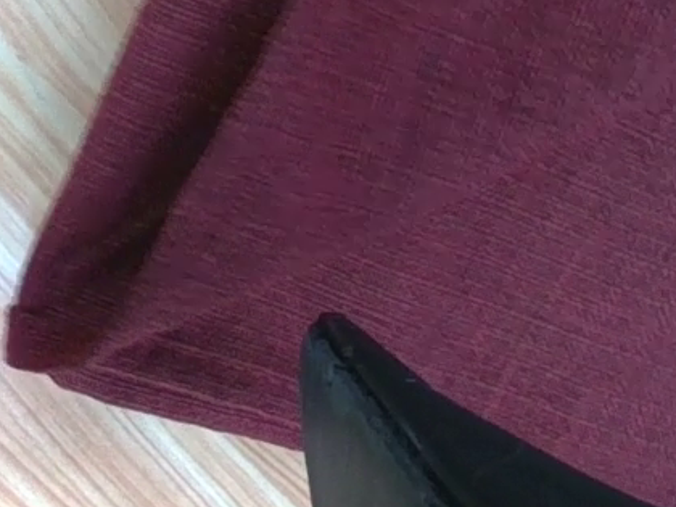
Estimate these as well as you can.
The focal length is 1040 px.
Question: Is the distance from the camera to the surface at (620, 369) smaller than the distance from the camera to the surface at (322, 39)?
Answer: No.

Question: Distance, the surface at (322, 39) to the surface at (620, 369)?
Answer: 8.6 centimetres

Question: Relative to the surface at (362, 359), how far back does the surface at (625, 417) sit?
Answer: The gap is 8.7 centimetres.

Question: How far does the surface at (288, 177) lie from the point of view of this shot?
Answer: About 17.4 centimetres from the camera.

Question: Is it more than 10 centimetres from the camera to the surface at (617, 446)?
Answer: Yes.

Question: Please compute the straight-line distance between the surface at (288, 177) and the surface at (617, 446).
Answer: roughly 8.7 centimetres

